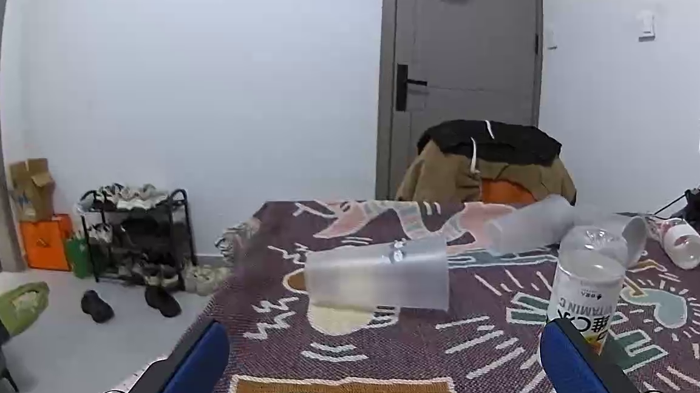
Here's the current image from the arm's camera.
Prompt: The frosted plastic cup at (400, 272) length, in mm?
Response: 153 mm

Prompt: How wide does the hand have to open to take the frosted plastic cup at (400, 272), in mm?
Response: 66 mm

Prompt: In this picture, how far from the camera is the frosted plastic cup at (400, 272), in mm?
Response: 380 mm

